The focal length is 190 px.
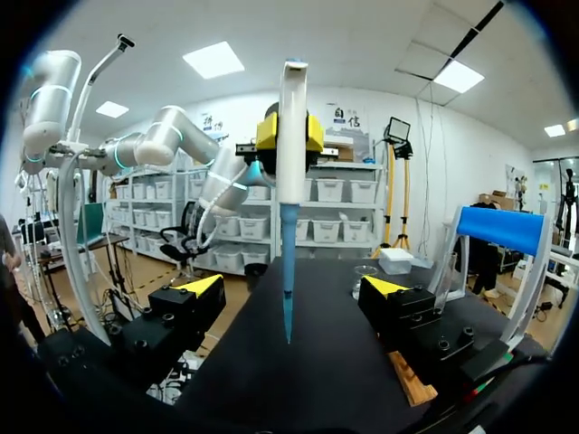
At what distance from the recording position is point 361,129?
7.579 ft

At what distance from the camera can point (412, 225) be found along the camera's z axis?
2.29 m

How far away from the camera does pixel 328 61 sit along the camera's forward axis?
67.85 inches

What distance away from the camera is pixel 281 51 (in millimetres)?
1574

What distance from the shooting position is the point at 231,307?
1.53 m

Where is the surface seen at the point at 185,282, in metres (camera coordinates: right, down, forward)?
(-1.240, 0.828, 1.843)

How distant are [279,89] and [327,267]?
104.38 inches

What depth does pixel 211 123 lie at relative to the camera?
8.452 feet

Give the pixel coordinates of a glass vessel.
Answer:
[356,290]

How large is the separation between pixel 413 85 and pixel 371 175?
154.0 cm

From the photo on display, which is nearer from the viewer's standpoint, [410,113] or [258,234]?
[258,234]

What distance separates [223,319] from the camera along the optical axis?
4.381 ft

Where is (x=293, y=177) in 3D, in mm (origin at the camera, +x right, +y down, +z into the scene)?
(0, -26, 148)

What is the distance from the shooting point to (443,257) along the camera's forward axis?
367 millimetres

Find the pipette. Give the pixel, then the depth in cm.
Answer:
(291, 118), 14.2 cm

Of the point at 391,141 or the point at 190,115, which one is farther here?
the point at 190,115

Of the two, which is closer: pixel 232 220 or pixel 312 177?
pixel 232 220

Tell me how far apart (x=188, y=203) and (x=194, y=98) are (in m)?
1.92

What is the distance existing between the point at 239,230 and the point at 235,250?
11.74 inches
